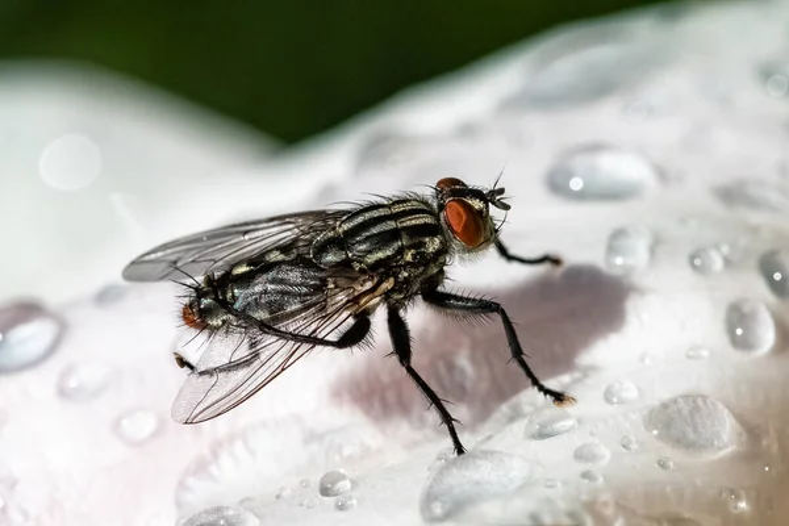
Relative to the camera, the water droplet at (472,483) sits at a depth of 0.056 meters.
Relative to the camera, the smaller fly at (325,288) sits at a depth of 0.068 meters.
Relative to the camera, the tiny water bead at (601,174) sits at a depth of 0.070 meters.
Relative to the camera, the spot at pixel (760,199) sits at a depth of 0.066 meters.
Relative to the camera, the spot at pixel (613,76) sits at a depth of 0.076 meters.
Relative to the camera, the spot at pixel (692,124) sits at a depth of 0.072 meters.
